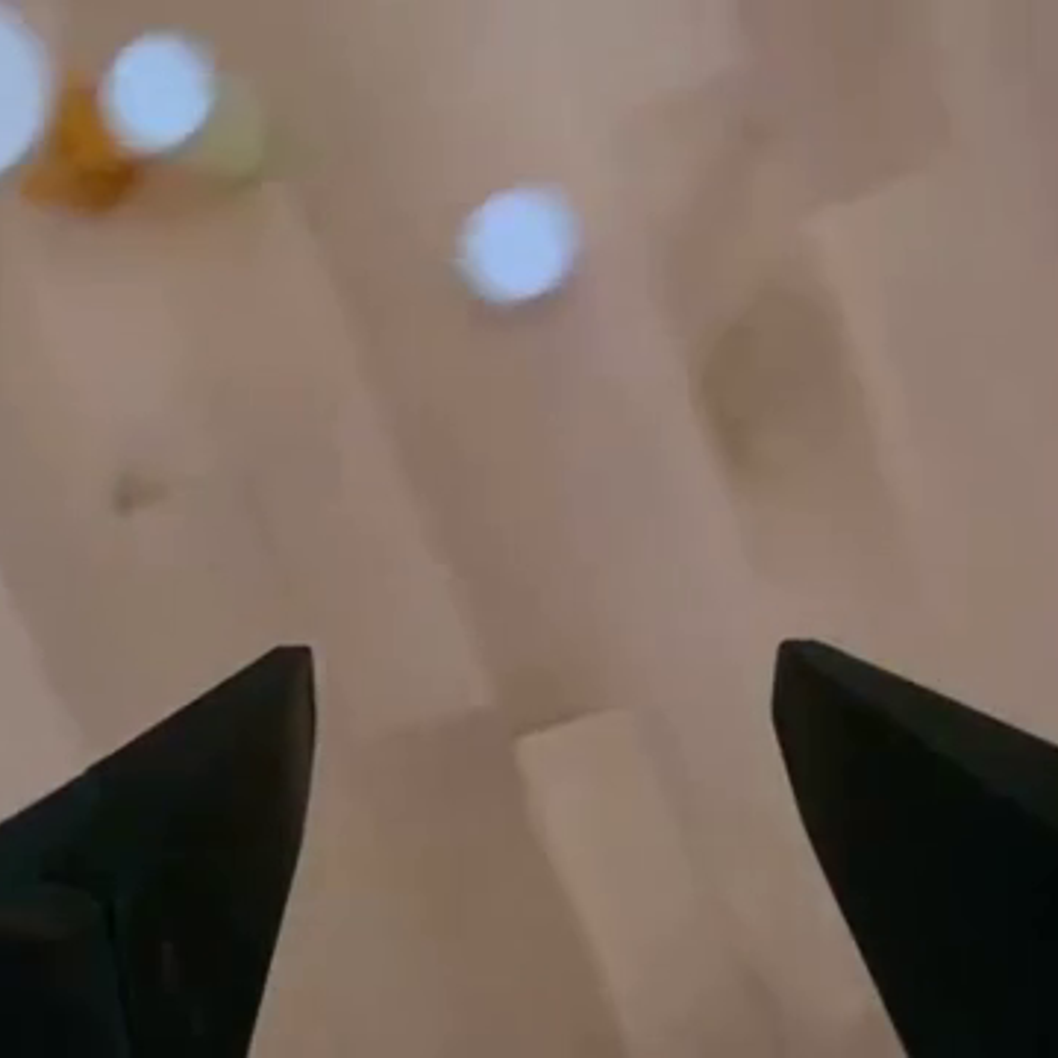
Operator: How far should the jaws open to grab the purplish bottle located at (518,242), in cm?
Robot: Around 2.8cm across.
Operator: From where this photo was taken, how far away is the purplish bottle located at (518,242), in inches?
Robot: Somewhere near 9.1in.
